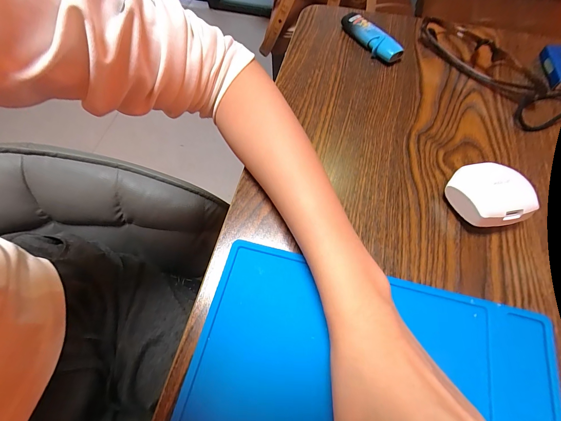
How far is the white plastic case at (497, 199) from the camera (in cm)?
22.6
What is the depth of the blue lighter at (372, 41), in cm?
32.3
